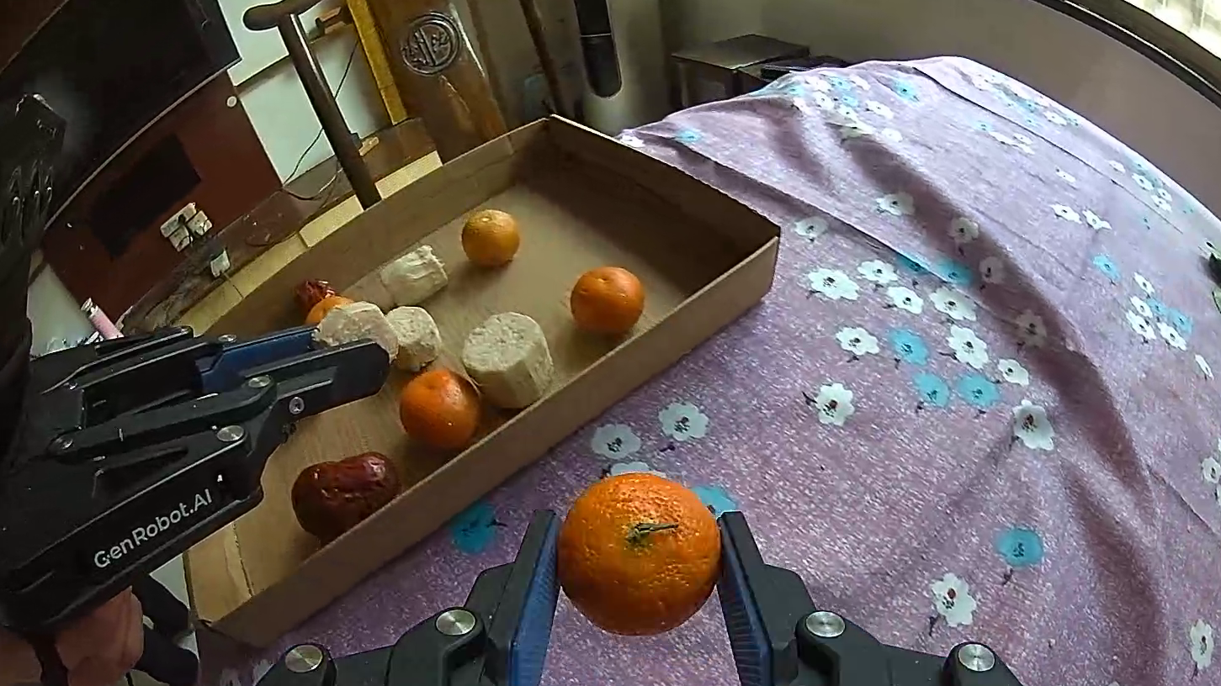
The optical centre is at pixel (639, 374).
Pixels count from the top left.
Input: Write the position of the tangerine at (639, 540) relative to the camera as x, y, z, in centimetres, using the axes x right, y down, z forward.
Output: (0.1, 2.9, 9.8)
